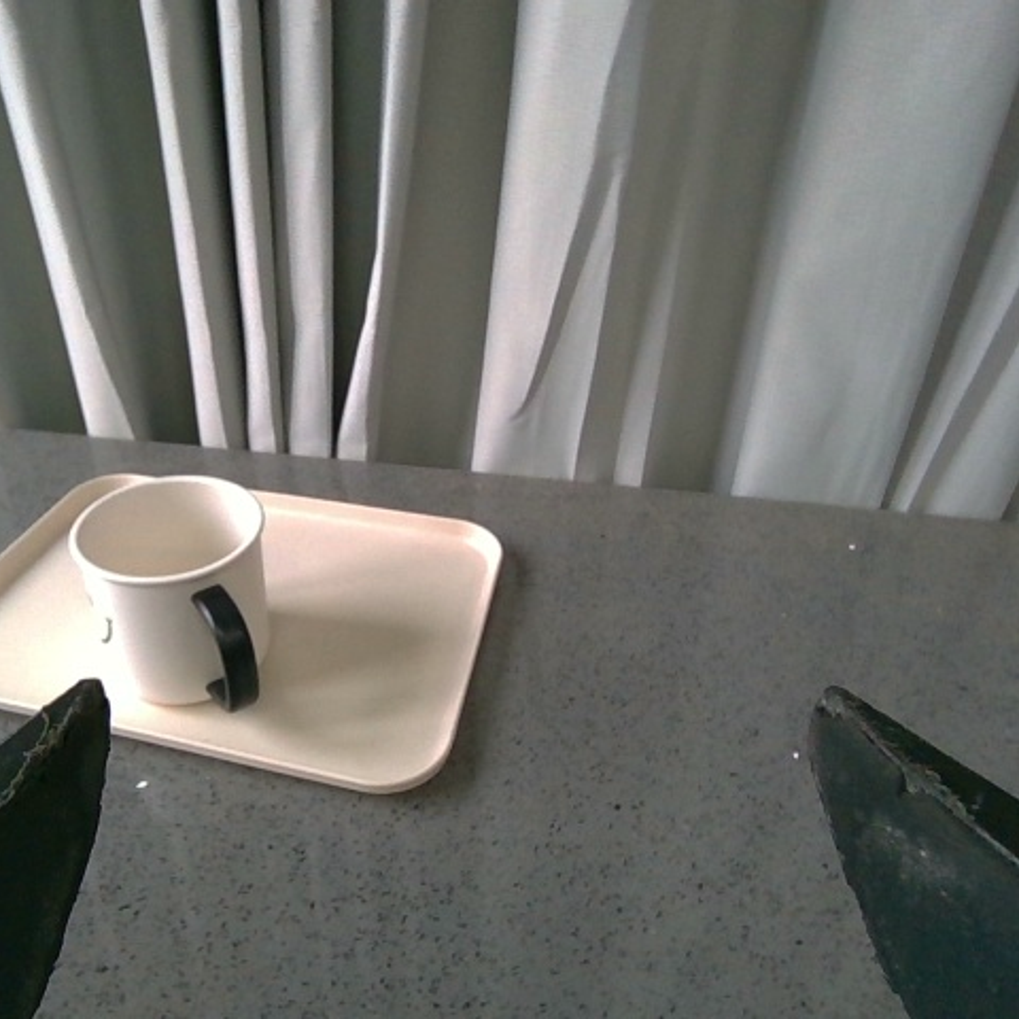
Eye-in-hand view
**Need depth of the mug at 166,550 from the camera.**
46.7 cm

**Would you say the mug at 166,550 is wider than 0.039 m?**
yep

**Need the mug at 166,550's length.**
11.9 cm

